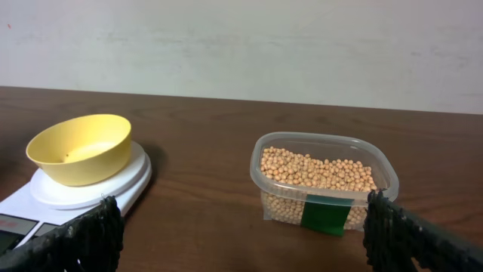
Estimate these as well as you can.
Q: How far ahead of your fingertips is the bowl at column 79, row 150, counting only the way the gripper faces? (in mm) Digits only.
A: 232
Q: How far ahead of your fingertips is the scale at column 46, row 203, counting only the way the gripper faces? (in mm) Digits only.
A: 150
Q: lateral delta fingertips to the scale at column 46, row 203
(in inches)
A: left by 8.9
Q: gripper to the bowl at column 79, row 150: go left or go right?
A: left
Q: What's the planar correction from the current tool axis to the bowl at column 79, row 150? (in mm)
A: left by 229, down by 93
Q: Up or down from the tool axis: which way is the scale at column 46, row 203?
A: down
